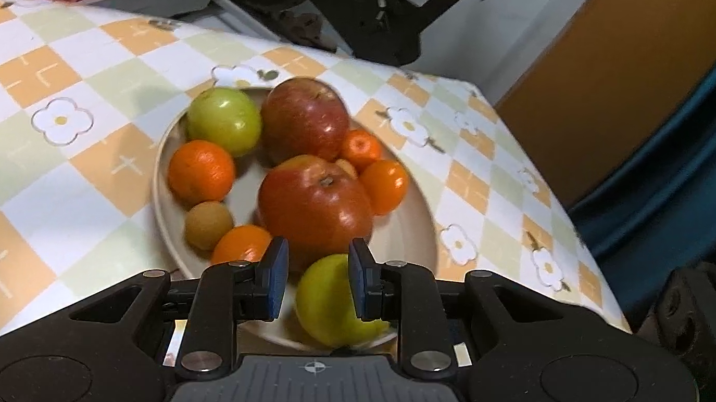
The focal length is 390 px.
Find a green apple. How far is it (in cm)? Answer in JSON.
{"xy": [224, 116], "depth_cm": 22.3}
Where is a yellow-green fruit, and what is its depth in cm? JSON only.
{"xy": [325, 311], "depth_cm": 15.3}
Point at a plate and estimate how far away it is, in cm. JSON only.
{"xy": [403, 234], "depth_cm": 27.8}
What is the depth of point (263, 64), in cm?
36.2
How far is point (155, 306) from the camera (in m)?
0.081
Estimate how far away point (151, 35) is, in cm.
31.6
